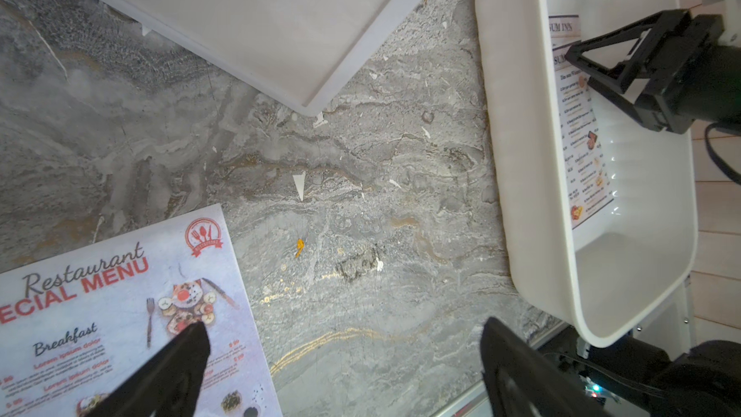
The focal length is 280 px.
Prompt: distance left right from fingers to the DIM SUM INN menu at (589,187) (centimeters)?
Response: Right 30.8 centimeters

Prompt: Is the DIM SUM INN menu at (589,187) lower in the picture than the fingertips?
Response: No

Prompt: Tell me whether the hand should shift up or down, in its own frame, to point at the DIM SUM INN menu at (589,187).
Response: Down

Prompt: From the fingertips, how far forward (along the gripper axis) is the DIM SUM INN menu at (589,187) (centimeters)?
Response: 24.1 centimeters

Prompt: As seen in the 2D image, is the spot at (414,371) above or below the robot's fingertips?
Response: Below

